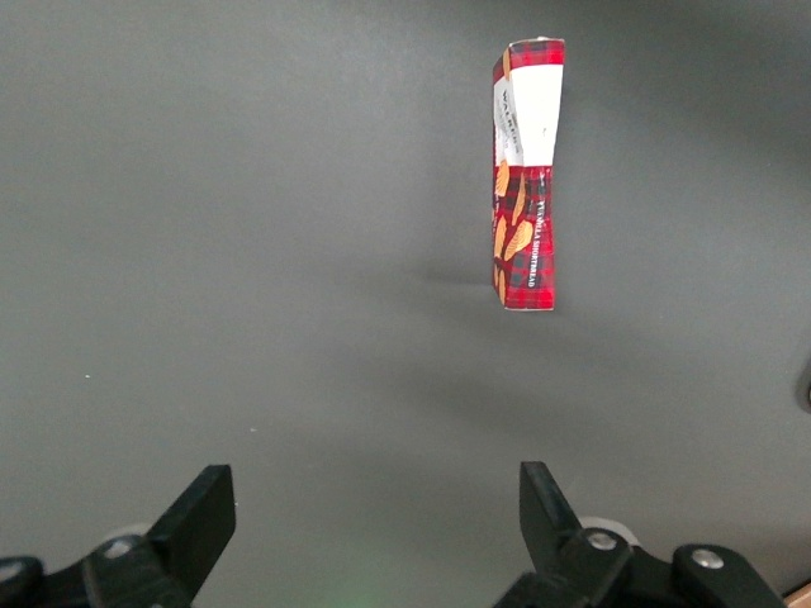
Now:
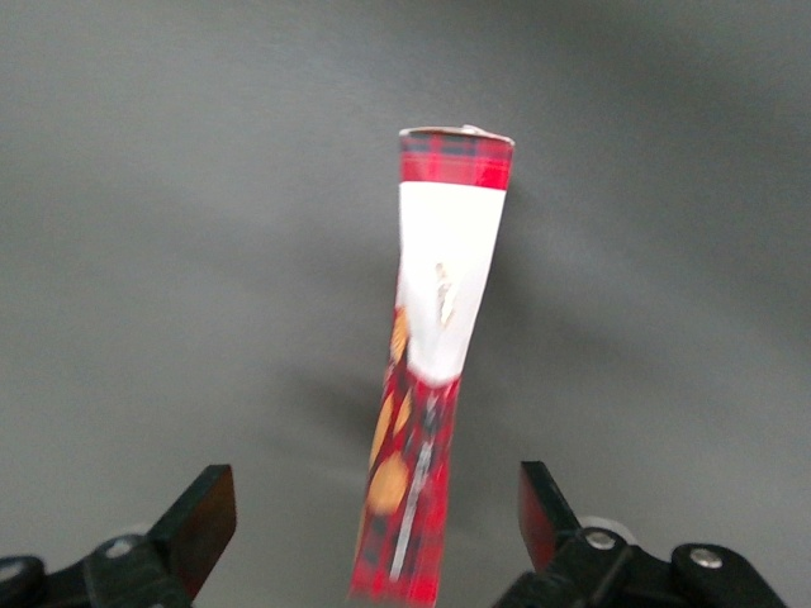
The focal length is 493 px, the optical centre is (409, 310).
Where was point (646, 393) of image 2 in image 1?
[655, 196]
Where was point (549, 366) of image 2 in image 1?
[592, 190]
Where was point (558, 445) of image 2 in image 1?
[605, 241]
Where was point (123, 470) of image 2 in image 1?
[329, 312]
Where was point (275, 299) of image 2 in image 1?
[418, 178]
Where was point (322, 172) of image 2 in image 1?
[440, 92]
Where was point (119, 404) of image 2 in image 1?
[324, 267]
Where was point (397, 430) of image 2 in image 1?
[520, 206]
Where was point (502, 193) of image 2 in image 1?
[561, 66]
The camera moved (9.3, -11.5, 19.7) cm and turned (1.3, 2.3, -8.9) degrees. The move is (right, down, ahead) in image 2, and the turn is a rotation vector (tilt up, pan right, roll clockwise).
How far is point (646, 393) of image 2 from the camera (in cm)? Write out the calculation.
In image 1: (655, 196)
Lens distortion: small
With the camera's turn undone = (655, 196) rotated by (-1.3, -2.3, 8.9) degrees = (643, 247)
Parallax in y = 247 - 393 = -146 px
Pixels from centre = 247 - 310 = -63 px
Depth = (focal length * move down - pixels from centre * move ahead) / parallax = (493 * (-11.5) - (-63) * 19.7) / (-146) = (-5669.5 - (-1241.1)) / (-146) = -4428.4 / (-146) = 30.3 cm
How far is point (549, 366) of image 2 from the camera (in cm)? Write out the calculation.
In image 1: (592, 190)
Lens distortion: small
With the camera's turn undone = (592, 190) rotated by (-1.3, -2.3, 8.9) degrees = (584, 231)
Parallax in y = 231 - 366 = -135 px
Pixels from centre = 231 - 310 = -79 px
Depth = (focal length * move down - pixels from centre * move ahead) / parallax = (493 * (-11.5) - (-79) * 19.7) / (-135) = (-5669.5 - (-1556.3)) / (-135) = -4113.2 / (-135) = 30.5 cm
